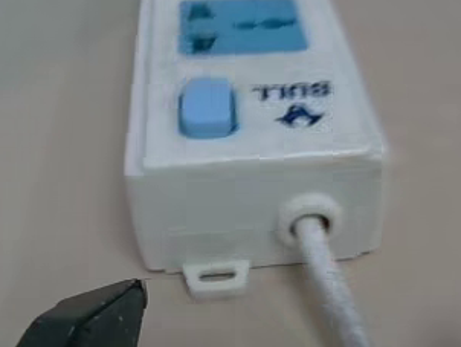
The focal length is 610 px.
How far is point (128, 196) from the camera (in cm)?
12.9
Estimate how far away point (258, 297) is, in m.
0.146
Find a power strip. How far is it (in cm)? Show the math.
Location: (255, 133)
Edge pixels: (132, 97), (367, 97)
Span in the image = 367 - 132 = 235 px
Actual span ~ 5.5 cm
Depth = focal length * actual span / span in the image = 610 * 5.5 / 235 = 14.3 cm
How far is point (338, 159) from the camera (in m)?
0.128
